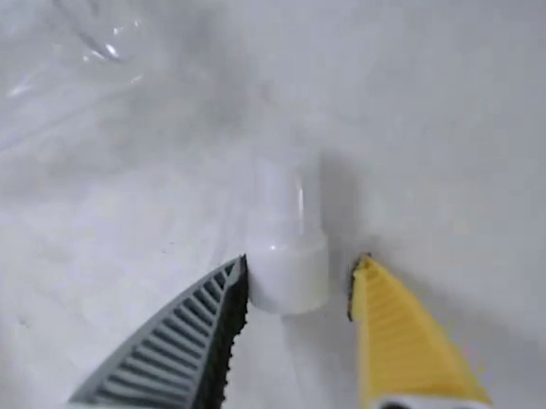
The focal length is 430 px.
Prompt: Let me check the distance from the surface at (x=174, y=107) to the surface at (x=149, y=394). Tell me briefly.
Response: A string stretched from the surface at (x=174, y=107) to the surface at (x=149, y=394) would measure 3.2 in.

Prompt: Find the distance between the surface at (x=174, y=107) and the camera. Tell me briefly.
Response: The surface at (x=174, y=107) appears at a camera distance of 5.1 in.

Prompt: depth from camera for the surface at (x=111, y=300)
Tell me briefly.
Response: Measured from the camera, the surface at (x=111, y=300) is 6.1 in away.

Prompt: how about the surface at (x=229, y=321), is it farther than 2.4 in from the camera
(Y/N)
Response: Y.

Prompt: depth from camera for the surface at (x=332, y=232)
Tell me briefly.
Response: The surface at (x=332, y=232) has a depth from the camera of 4.9 in.

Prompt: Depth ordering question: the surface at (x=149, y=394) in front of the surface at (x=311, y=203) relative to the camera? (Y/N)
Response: Y.

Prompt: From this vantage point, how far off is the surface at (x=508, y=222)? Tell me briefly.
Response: The surface at (x=508, y=222) lies at roughly 4.3 in from the camera.

